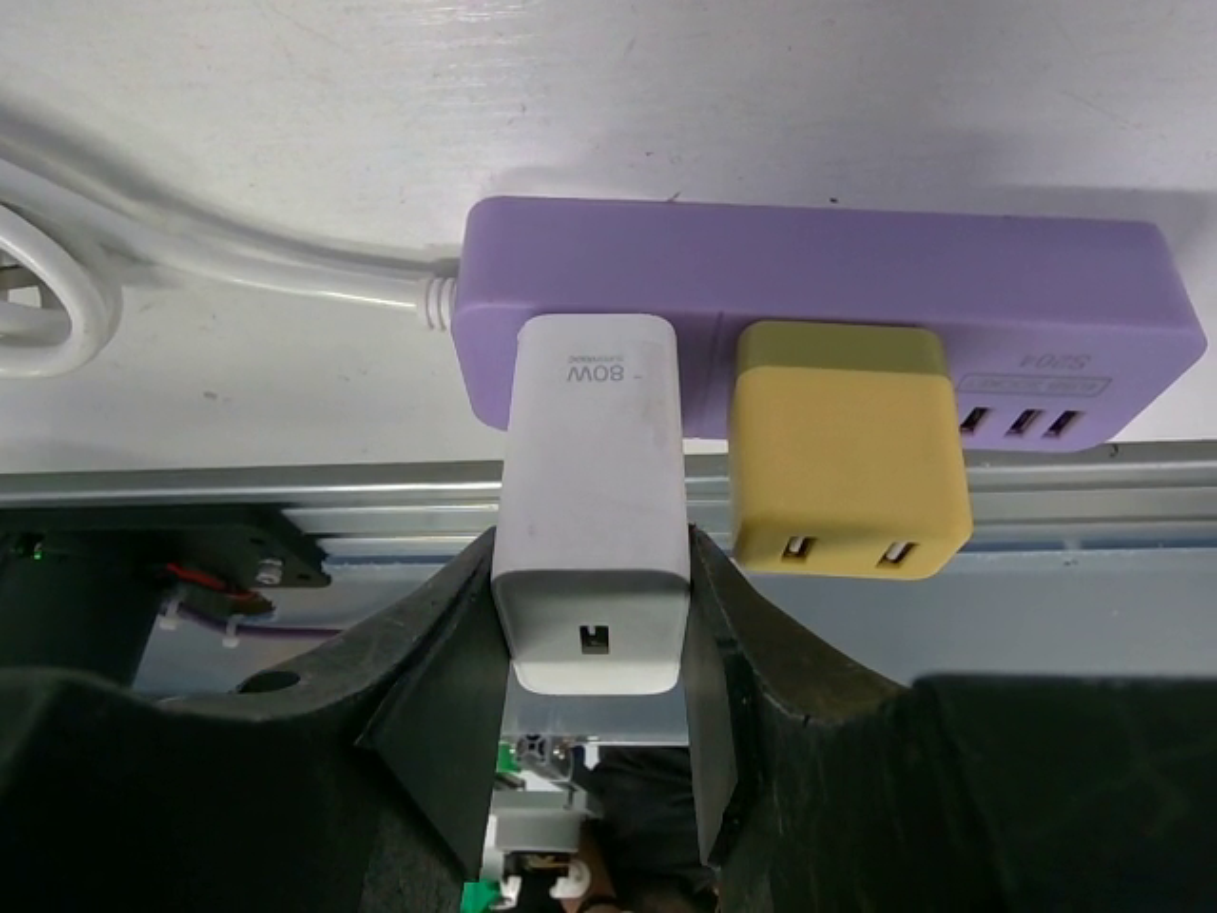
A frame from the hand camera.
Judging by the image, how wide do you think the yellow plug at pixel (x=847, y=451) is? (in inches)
1.6 in
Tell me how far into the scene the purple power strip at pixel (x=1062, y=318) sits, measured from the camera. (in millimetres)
148 mm
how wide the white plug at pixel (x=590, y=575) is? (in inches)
1.2 in
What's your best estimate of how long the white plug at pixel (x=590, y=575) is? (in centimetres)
7.3 cm
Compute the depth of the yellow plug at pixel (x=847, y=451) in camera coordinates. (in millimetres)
129 mm
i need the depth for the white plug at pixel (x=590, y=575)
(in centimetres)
11.6 cm
